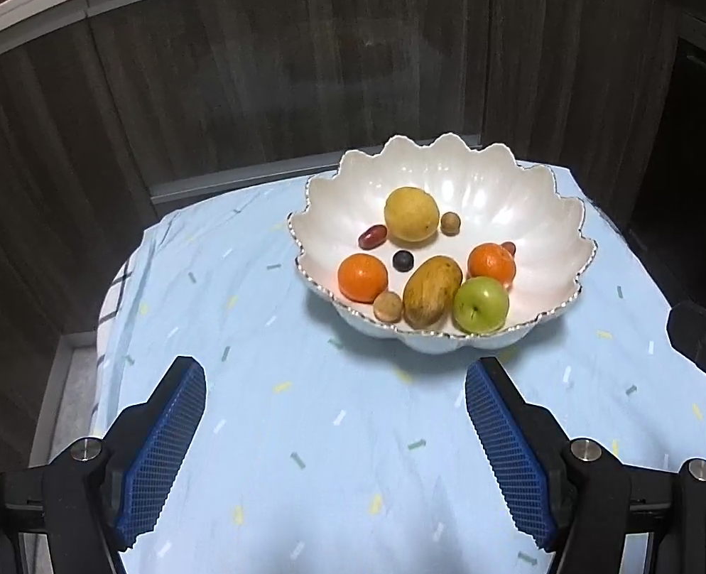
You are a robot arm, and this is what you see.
Find the depth of point (x=680, y=338). Measure in cm.
Answer:
~12.5 centimeters
Looking at this photo, would you say point (x=111, y=60) is nearer to the camera than point (x=410, y=271)? Write 1 for yes and 0 for no.
Answer:
0
At what distance from the camera does point (x=292, y=567) appear? Measure in cm.
Answer:
~25.1 centimeters
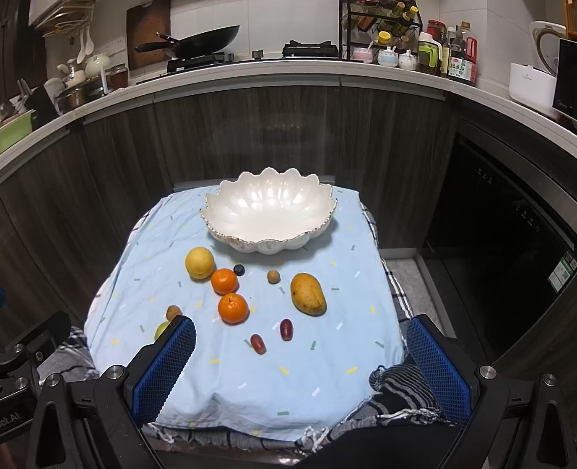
Find the depth of point (x=96, y=320). Measure in cm.
Answer:
~36.1 centimeters
Looking at this photo, would you say point (x=115, y=145) is nearer to the camera than point (x=474, y=336)? Write 1 for yes and 0 for no.
Answer:
0
At what distance from the camera does point (x=333, y=237) appear? Measure in cm.
Answer:
~52.7 centimeters
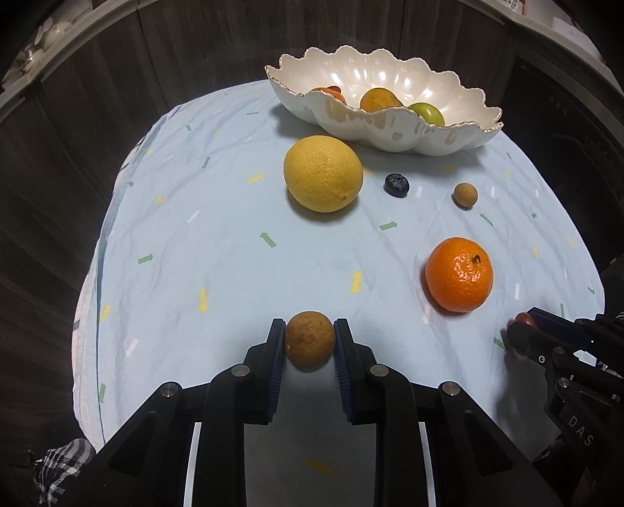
Find the depth of point (x=410, y=304). Measure in cm.
Answer:
~13.9 centimeters
Looking at this photo, would you say point (x=135, y=101) is nearer to the camera than point (x=463, y=230)? Write 1 for yes and 0 for no.
Answer:
0
At what distance from the camera does point (x=343, y=180) appear? Measure in cm.
Answer:
~14.5 centimeters
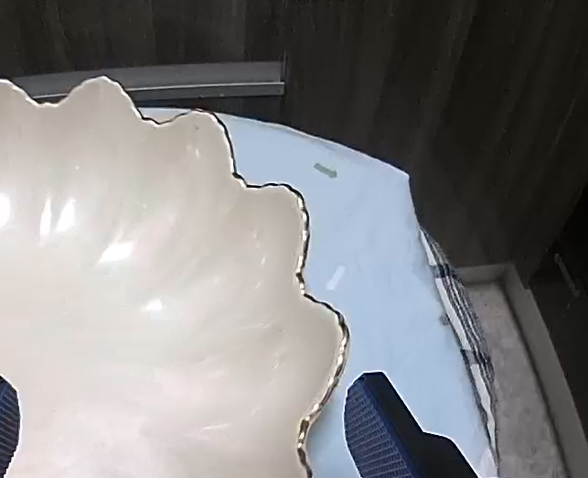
Find the depth of point (x=286, y=4). Measure in cm.
Answer:
~45.6 centimeters
Looking at this photo, would you say point (x=272, y=409) is nearer to the camera than point (x=229, y=90)? Write 1 for yes and 0 for no.
Answer:
1
At what distance from the camera does point (x=513, y=186) appear? Measure in cm.
Answer:
~69.6 centimeters
